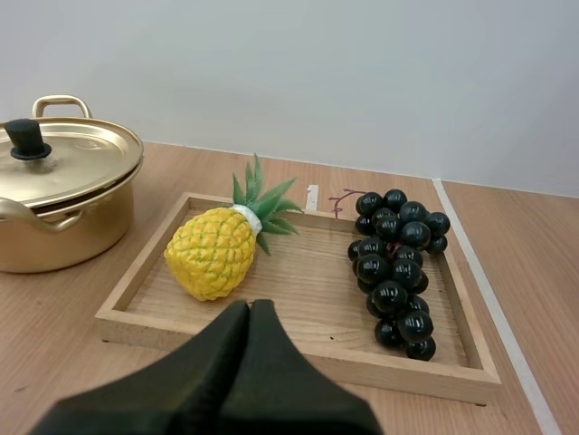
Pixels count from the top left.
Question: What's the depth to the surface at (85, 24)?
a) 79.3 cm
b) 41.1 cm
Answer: b

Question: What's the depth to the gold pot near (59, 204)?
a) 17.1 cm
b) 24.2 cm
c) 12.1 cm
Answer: b

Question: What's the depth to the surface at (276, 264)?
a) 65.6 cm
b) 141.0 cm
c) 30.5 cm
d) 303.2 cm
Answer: c

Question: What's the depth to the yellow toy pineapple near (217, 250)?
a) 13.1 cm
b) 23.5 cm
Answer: b

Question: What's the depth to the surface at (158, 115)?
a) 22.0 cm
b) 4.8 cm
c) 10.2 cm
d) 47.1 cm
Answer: d

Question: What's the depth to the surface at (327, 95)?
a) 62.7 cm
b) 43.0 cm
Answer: b

